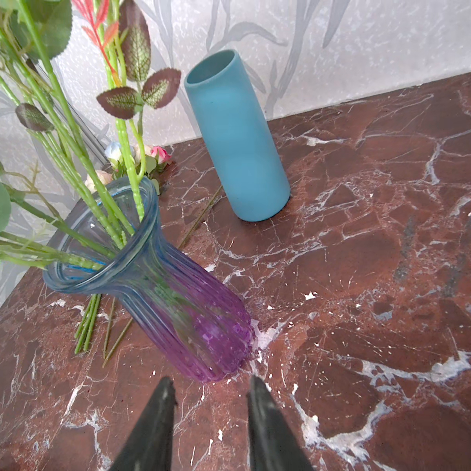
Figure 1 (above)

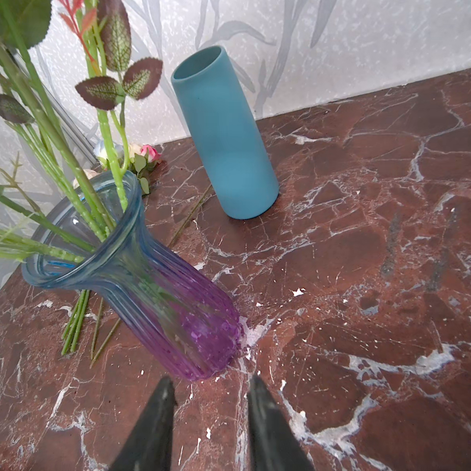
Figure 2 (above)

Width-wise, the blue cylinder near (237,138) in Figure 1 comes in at 8.4 centimeters.
